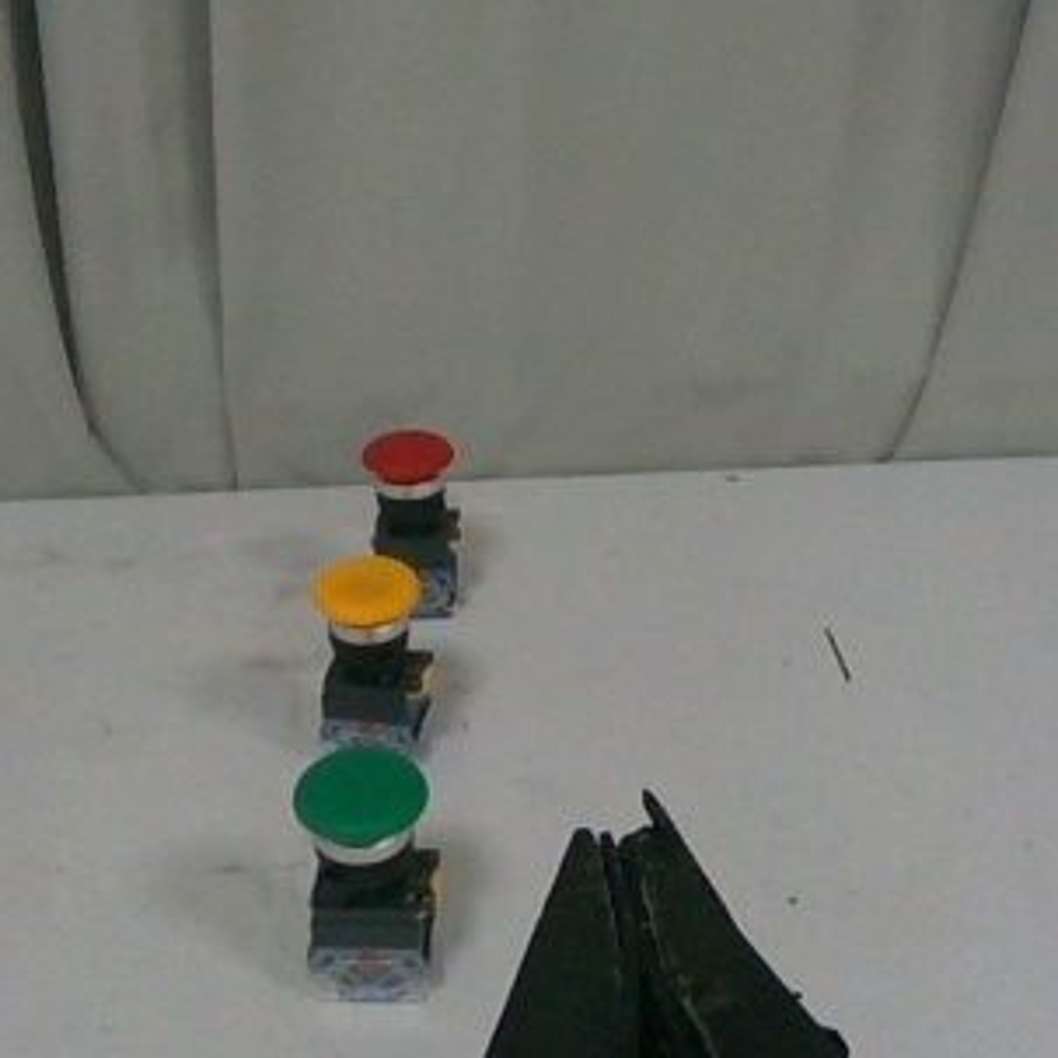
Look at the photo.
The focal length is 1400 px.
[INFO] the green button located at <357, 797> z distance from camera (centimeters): 39.3
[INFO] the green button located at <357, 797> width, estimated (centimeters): 3.8
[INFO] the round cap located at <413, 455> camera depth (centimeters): 57.4
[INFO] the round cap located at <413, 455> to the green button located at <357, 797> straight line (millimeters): 211
